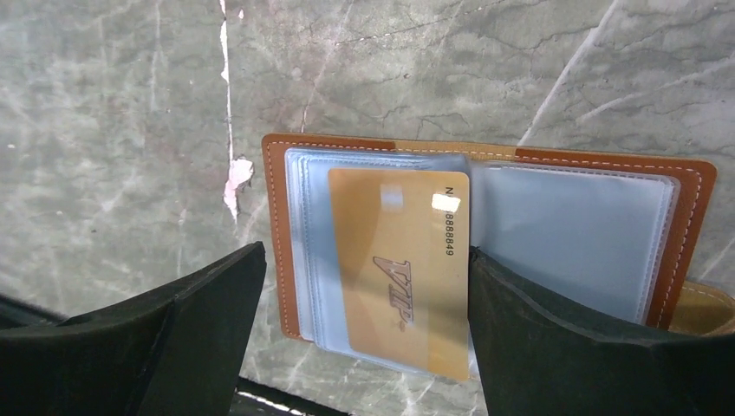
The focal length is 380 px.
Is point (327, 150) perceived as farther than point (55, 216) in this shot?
No

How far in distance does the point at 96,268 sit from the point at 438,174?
0.224 m

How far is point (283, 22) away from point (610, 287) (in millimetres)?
152

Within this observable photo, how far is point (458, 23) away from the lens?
127 mm

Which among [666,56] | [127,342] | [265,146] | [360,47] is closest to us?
[127,342]

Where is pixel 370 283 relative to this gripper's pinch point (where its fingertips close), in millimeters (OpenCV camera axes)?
(4, 13, 3)

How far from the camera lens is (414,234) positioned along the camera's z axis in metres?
0.137

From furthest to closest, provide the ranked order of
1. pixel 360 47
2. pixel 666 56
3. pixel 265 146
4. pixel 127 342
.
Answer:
pixel 265 146 > pixel 360 47 > pixel 666 56 > pixel 127 342

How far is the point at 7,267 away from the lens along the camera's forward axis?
258 millimetres

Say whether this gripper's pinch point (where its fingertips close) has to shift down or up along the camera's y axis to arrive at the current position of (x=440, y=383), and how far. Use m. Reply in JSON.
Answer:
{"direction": "down", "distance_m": 0.066}

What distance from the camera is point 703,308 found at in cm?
13.0

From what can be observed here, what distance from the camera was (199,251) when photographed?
198 millimetres

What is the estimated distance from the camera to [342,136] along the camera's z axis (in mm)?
152

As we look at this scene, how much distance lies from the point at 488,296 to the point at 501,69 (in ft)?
0.248

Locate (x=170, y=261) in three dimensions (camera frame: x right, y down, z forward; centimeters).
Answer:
(-11.3, 3.1, 20.8)

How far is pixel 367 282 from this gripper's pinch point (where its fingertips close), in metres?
0.013

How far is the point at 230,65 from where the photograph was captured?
0.157 meters

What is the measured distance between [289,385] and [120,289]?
12.1 cm

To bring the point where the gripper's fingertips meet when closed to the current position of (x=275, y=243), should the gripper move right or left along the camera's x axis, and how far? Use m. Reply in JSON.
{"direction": "left", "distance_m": 0.041}

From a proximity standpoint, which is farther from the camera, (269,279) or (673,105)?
(269,279)

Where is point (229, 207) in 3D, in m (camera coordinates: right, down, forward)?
(-0.070, 0.001, 0.182)

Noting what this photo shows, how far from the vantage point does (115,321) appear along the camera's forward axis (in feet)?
0.239

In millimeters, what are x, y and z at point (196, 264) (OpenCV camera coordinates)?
(-96, 32, 202)

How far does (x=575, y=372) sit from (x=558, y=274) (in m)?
0.073

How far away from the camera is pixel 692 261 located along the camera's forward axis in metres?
0.129

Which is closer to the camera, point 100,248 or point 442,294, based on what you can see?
point 442,294

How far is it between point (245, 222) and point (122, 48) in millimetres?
96
